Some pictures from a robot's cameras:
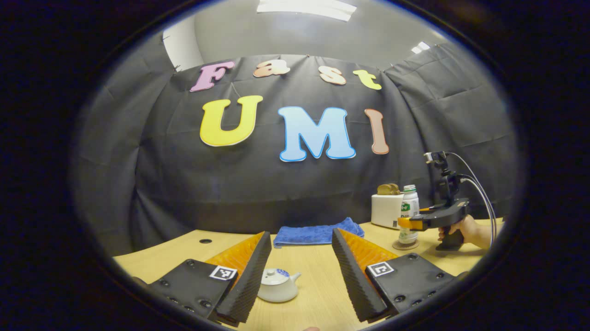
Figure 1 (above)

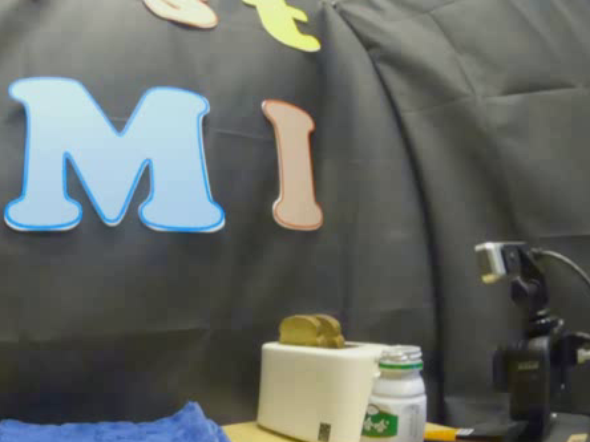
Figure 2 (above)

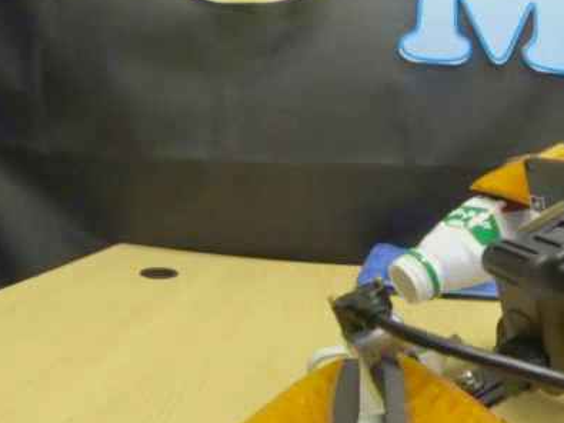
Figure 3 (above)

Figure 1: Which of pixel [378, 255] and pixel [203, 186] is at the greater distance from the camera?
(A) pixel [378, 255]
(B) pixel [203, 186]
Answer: (B) pixel [203, 186]
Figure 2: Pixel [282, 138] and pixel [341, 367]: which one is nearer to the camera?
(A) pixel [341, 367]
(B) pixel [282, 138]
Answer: (A) pixel [341, 367]
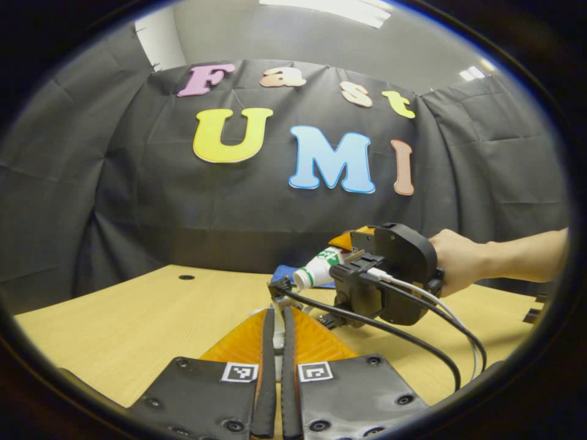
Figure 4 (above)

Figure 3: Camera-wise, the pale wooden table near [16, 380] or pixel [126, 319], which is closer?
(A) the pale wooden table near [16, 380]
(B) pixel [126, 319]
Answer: (A) the pale wooden table near [16, 380]
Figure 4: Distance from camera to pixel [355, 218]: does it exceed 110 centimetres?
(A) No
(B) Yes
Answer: (A) No
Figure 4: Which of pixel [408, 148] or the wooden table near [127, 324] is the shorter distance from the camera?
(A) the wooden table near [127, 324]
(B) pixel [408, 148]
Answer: (A) the wooden table near [127, 324]
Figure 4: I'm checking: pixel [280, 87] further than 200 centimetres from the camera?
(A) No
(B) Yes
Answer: (A) No
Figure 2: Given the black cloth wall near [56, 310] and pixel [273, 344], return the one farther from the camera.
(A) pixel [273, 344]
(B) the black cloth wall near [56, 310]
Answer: (A) pixel [273, 344]
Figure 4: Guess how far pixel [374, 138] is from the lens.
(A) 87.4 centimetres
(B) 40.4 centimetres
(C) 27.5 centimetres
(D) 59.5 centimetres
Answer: (A) 87.4 centimetres
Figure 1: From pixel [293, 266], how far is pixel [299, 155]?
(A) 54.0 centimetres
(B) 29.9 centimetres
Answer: (A) 54.0 centimetres
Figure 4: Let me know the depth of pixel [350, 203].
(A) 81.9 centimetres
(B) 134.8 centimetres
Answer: (A) 81.9 centimetres
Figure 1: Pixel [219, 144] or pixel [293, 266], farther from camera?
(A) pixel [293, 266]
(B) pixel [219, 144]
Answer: (B) pixel [219, 144]
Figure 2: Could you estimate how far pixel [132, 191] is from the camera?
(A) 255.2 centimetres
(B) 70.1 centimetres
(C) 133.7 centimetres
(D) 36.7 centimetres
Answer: (B) 70.1 centimetres
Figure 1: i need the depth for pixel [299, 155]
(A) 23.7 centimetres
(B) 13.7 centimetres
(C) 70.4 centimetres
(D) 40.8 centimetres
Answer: (C) 70.4 centimetres
